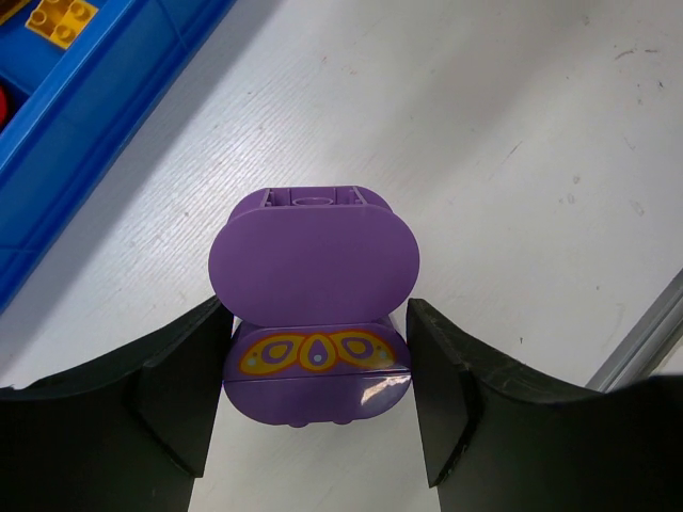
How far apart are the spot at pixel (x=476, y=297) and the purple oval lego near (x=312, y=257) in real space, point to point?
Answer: 8.1 in
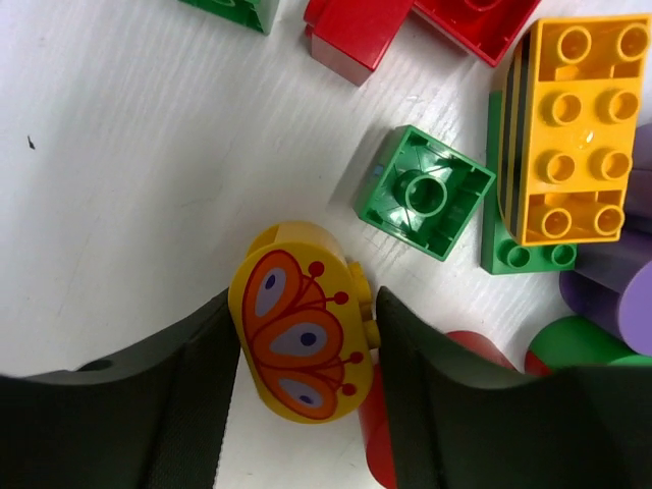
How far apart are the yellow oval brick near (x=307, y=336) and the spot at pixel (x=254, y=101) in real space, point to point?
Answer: 3.1 in
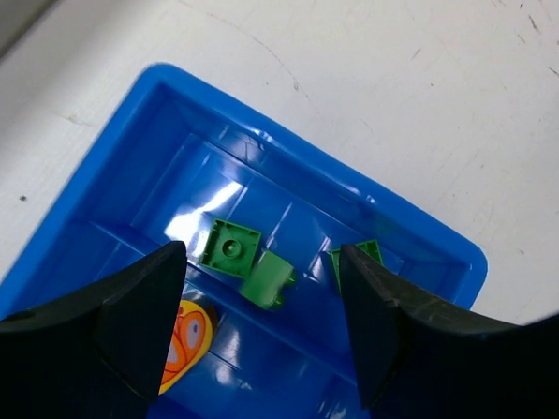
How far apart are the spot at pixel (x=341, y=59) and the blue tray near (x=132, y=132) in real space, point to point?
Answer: 6.7 in
